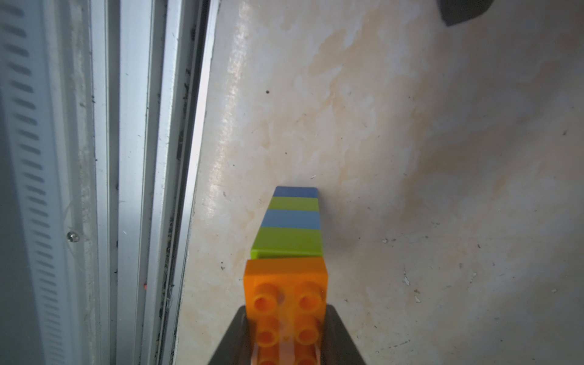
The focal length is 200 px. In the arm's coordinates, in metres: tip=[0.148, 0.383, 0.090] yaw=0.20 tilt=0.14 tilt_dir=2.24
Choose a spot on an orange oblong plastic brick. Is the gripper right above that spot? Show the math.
Orange oblong plastic brick: pixel (284, 284)
Where the gripper would land: (289, 310)
Error right in the picture ~ -0.001 m
Error up in the picture ~ 0.028 m
Picture right, in the arm's axes = (cos(yaw), sin(yaw)) = (cos(0.20), sin(0.20)) = (0.980, 0.199)
Picture up, in the arm's axes = (-sin(yaw), cos(yaw)) = (-0.199, 0.980)
Move = error right * picture right + error up * picture up = -0.001 * (0.980, 0.199) + 0.028 * (-0.199, 0.980) = (-0.007, 0.027) m
New position = tip + move = (0.148, 0.383) + (-0.007, 0.027) = (0.141, 0.410) m
Distance to move = sqrt((-0.007)**2 + 0.027**2) = 0.028 m
Lined up (within 0.02 m)? 0.028 >= 0.02, so no
